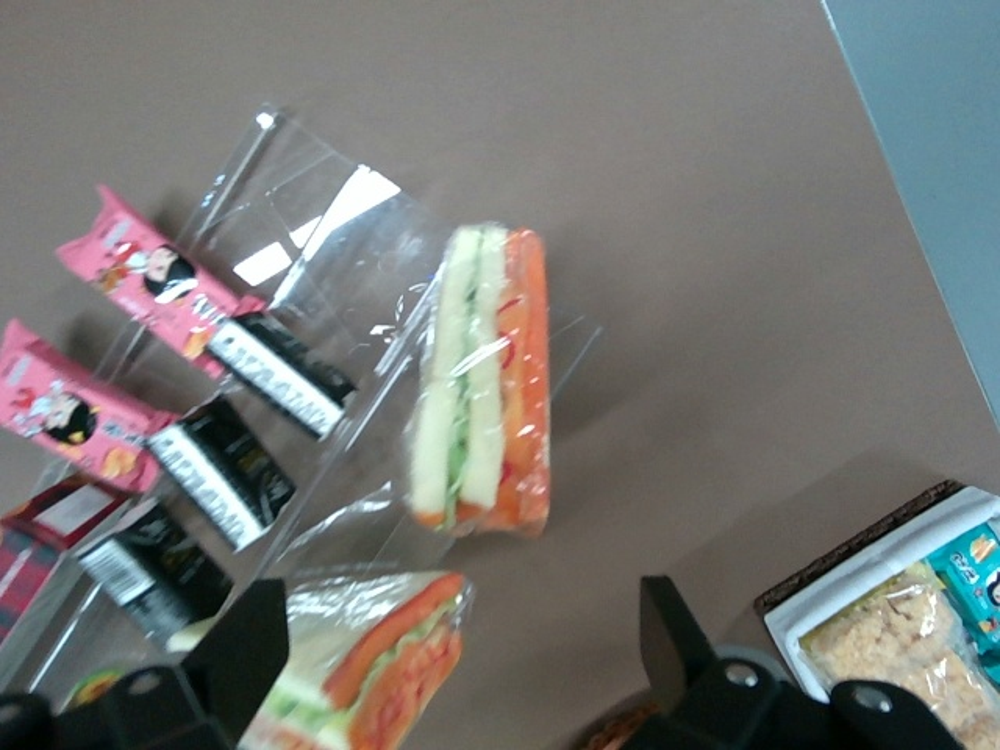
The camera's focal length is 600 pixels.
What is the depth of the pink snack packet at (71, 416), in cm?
37.2
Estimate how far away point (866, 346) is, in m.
0.479
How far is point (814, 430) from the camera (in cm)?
48.6
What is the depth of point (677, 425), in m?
0.475
